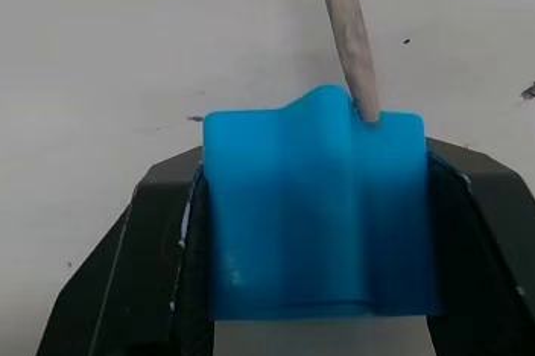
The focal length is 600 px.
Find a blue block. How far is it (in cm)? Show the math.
Location: (321, 212)
Edge pixels: (313, 91), (325, 317)
Size in pixels = √((325 − 313)² + (317 − 91)²) = 226 px
Real size ≈ 2.9 cm
Depth = focal length × real size / size in pixels = 600 × 2.9 / 226 = 7.7 cm
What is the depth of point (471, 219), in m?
0.07
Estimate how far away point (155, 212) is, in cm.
7.1
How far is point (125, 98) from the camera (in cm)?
10.5
